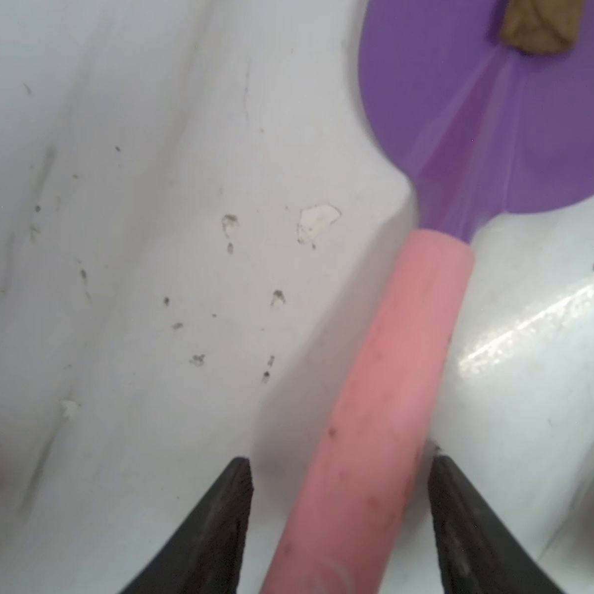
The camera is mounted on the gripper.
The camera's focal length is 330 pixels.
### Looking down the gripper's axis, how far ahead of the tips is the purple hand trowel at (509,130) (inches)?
1.0 in

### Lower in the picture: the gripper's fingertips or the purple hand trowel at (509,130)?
the gripper's fingertips

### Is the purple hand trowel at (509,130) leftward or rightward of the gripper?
right

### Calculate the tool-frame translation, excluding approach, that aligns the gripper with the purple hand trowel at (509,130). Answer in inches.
1.6 in to the right; 3.3 in up

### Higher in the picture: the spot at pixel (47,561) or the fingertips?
the fingertips

